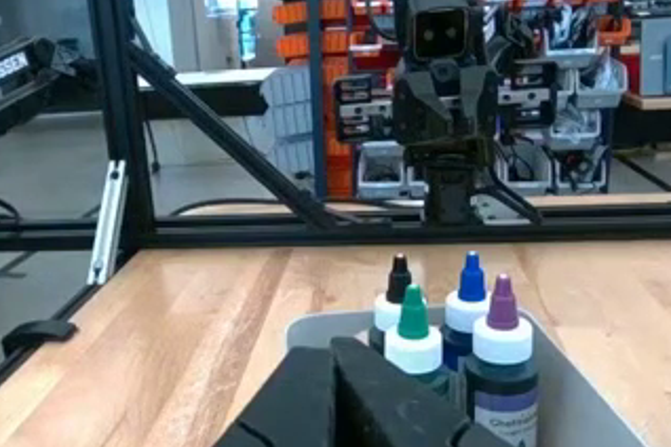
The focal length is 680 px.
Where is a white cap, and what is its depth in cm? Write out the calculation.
Pixel: (425, 355)
Edges: (384, 350), (441, 353)
Span in pixels = √((441 − 384)² + (353 − 350)²) = 57 px
True span ≈ 2.7 cm
Depth = focal length × true span ÷ span in pixels = 680 × 2.7 ÷ 57 = 32.2 cm
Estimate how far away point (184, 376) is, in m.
0.511
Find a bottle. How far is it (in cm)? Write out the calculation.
Pixel: (501, 378)
Edges: (467, 364), (530, 364)
Span in pixels = 530 − 467 = 63 px
True span ≈ 2.9 cm
Depth = focal length × true span ÷ span in pixels = 680 × 2.9 ÷ 63 = 31.3 cm
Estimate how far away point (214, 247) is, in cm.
79.1
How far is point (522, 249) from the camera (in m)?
0.712
